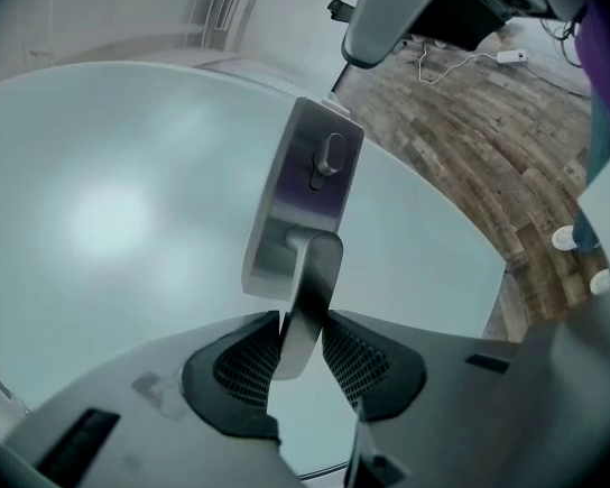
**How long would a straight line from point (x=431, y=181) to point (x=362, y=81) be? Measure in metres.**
2.74m

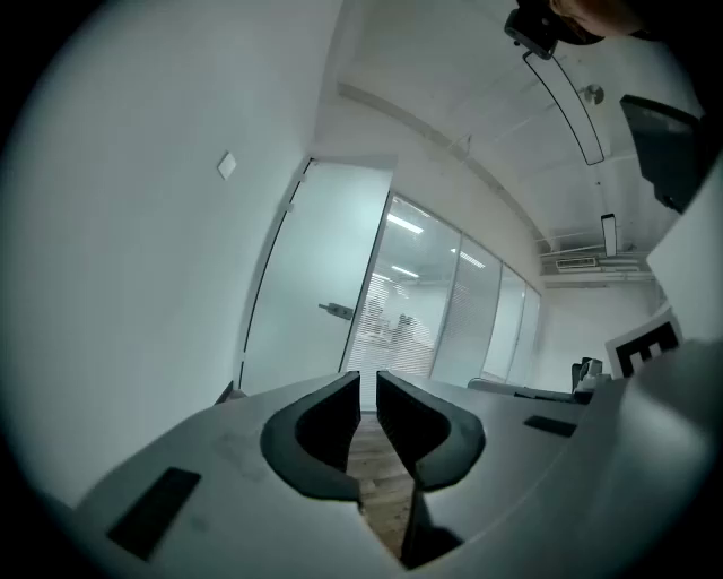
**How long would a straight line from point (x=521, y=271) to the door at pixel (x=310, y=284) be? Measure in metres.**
3.78m

